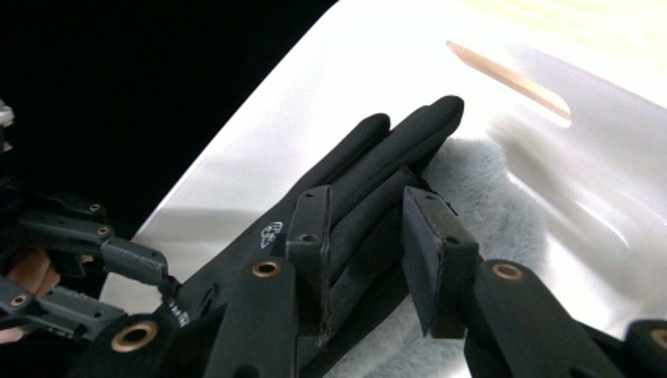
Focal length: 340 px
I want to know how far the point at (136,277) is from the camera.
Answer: 8.0 inches
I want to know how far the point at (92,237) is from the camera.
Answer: 7.8 inches
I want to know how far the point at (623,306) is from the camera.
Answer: 5.9 inches
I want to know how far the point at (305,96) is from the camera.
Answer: 8.7 inches
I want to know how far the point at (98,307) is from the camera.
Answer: 6.4 inches
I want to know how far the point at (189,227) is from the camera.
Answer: 9.8 inches
